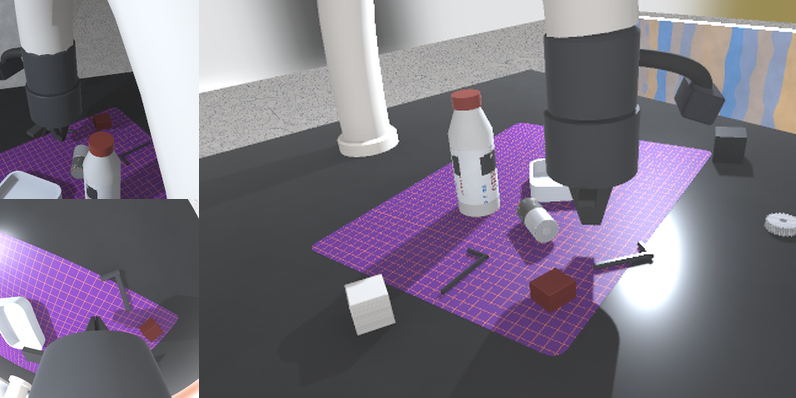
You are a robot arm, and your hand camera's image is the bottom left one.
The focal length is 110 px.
Quick one: depth of the tray @ 17,322? Answer in a sentence.
The range from the camera to the tray @ 17,322 is 15.0 centimeters.
Quick one: depth of the hex key @ 120,285? Answer in a sentence.
The range from the camera to the hex key @ 120,285 is 12.5 centimeters.
Before grasping, in my camera's picture, do I need to go up or down to point straight at the hex key @ 120,285? Answer in a sentence.
Pointing the TCP at the hex key @ 120,285 means moving it in the image up.
Tell me the sideways offset of the tray @ 17,322 relative to the end effector. Answer in a sentence.
The arm's lateral step to align the jaws with the tray @ 17,322 is 12.1 centimeters left.
